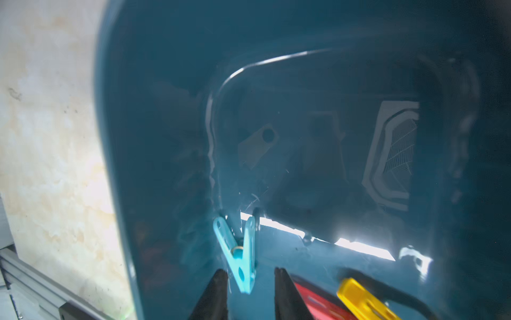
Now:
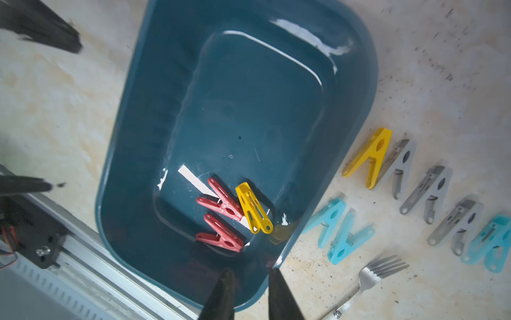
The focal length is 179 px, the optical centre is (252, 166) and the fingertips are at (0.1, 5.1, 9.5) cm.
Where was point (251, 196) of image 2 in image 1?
[376, 308]
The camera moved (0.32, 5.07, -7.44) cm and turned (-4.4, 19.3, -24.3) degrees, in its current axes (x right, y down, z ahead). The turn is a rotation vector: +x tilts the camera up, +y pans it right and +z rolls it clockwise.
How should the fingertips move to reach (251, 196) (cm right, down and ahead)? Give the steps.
In image 1: (376, 308)
Lens distortion: small
Without the rotation = (376, 308) rotated by (4.4, -19.3, 24.3) degrees = (246, 295)
Parallax in y = 295 - 196 = 99 px
Pixels from centre = 295 - 166 = 129 px
Depth = (focal length * move down - pixels from centre * move ahead) / parallax = (179 * 5.07 - 129 * (-7.44)) / 99 = (907.53 - (-959.76)) / 99 = 1867.29 / 99 = 18.9 cm
Right of the camera ~ 0.0 cm
Down from the camera ~ 3.0 cm
Offset = (right, down, depth) - fingertips = (0.0, 3.0, 18.9) - (0.1, 5.1, 9.5) = (-0.1, -2.1, 9.4) cm
Between the fingers? no
